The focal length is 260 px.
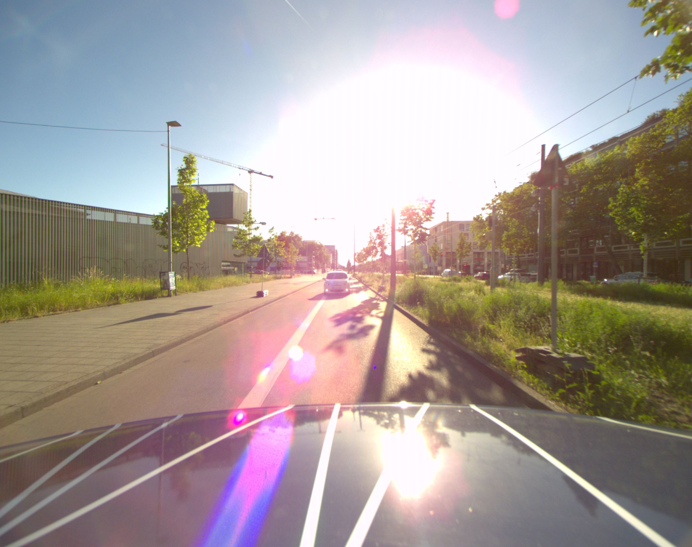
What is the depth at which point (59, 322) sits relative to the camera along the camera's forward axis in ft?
24.3

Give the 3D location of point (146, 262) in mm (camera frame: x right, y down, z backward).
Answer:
(-16888, -873, -21573)

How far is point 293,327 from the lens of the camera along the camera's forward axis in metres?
7.73

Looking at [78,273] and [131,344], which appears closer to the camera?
[131,344]

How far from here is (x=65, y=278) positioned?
15696mm

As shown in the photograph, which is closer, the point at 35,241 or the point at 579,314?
the point at 579,314

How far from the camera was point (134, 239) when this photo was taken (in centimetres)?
2047

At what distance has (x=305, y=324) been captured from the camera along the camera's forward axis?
26.6ft

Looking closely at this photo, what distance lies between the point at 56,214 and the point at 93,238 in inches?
98.9

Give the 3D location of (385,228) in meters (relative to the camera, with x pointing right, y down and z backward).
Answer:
(3.32, -3.91, -22.75)

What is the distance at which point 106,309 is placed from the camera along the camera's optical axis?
9.60 m

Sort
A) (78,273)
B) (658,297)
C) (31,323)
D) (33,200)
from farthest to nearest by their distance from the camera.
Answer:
(78,273), (33,200), (658,297), (31,323)

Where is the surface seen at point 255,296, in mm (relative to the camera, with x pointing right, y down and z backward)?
(-5351, 1351, -15275)

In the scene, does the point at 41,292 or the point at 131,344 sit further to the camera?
the point at 41,292

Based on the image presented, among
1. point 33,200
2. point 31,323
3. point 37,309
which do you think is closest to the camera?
point 31,323

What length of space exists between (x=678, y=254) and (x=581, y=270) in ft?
49.3

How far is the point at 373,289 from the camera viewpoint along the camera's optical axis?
20.0 m

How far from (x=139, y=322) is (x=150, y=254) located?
59.3 ft

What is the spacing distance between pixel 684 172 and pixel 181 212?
43.9 m

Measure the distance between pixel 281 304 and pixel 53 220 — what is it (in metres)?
15.0

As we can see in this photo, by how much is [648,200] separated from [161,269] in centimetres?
3261

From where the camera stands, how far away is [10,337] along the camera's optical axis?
5.88 meters

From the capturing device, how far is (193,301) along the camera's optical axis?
489 inches
